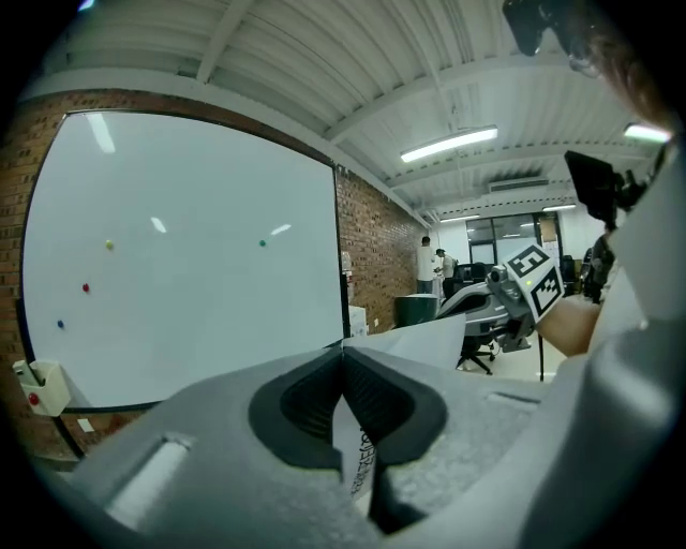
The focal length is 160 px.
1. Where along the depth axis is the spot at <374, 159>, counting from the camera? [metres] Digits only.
2.268
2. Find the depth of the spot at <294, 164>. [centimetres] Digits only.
58.0
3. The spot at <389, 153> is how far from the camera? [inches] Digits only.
83.3
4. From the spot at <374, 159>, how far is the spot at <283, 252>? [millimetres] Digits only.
2564
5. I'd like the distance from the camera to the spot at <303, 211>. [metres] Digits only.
0.613
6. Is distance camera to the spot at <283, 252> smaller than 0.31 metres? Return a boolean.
false
